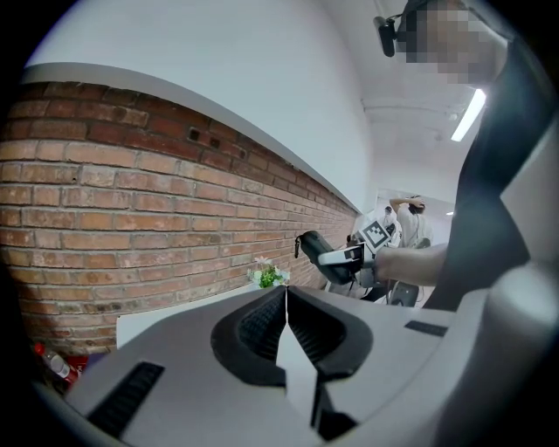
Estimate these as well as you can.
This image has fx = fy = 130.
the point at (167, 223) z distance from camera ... 347 mm.
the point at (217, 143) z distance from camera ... 406 mm.
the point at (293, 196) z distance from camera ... 821 mm.
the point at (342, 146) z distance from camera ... 928 mm.
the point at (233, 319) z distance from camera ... 61 mm.
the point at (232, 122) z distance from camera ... 343 mm.
